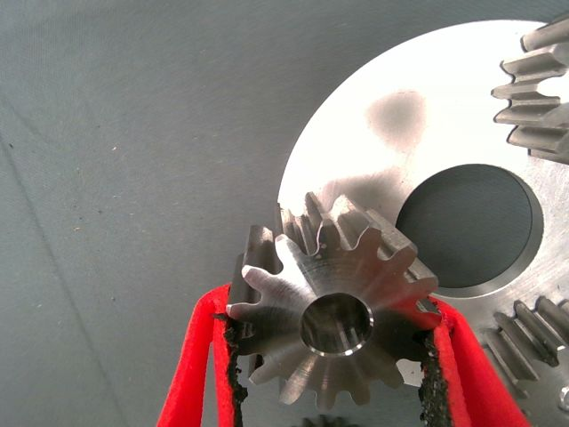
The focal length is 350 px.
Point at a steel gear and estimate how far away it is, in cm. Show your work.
Location: (334, 319)
Edge pixels: (243, 266), (423, 349)
Size in pixels = √((423 − 243)² + (349 − 266)²) = 198 px
Real size ≈ 4.5 cm
Depth = focal length × real size ÷ size in pixels = 350 × 4.5 ÷ 198 = 8.0 cm
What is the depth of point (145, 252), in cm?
15.3
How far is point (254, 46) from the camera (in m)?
0.124
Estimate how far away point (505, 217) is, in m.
0.130
